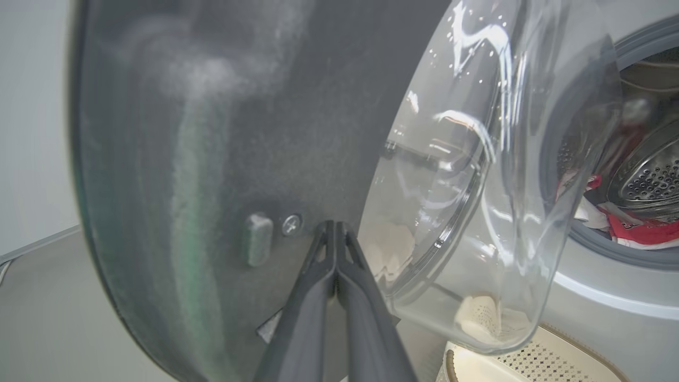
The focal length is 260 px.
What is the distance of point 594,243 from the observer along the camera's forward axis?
398mm

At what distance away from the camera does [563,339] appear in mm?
445

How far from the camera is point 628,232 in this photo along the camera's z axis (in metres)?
0.39

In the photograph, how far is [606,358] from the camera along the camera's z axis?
0.41 metres

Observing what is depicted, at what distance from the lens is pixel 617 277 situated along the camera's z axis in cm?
38.6

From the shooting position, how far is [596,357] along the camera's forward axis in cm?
41.4

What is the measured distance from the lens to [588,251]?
40.3 cm

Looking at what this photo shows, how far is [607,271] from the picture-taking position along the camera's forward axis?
15.44 inches

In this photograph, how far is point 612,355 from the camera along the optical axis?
41.9cm
